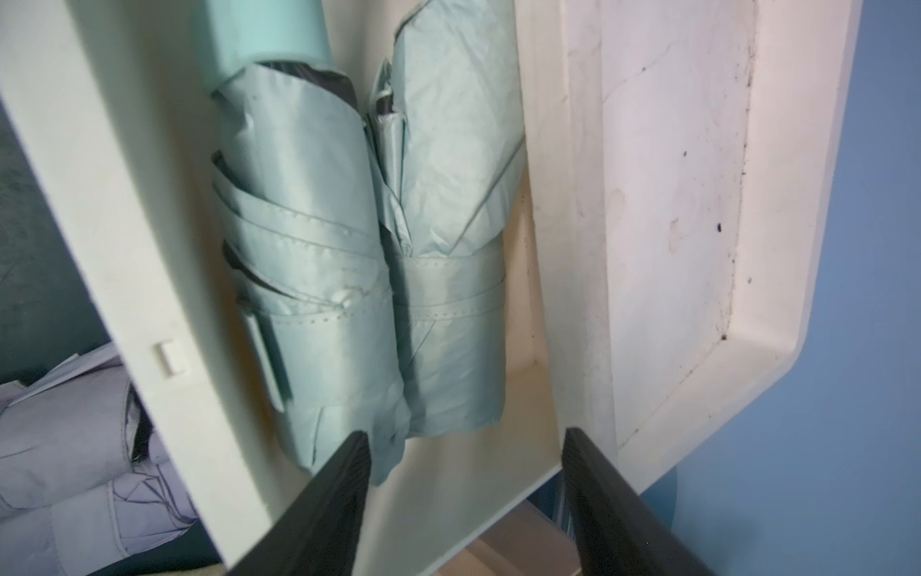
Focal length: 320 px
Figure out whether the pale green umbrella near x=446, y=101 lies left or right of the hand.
left
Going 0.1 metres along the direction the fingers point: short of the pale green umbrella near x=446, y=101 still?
no
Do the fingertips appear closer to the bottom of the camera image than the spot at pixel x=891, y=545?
no
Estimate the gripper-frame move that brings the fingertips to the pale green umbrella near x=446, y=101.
0.010 metres left / 0.088 metres up / 0.064 metres forward
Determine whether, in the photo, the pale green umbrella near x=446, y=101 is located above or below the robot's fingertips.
above
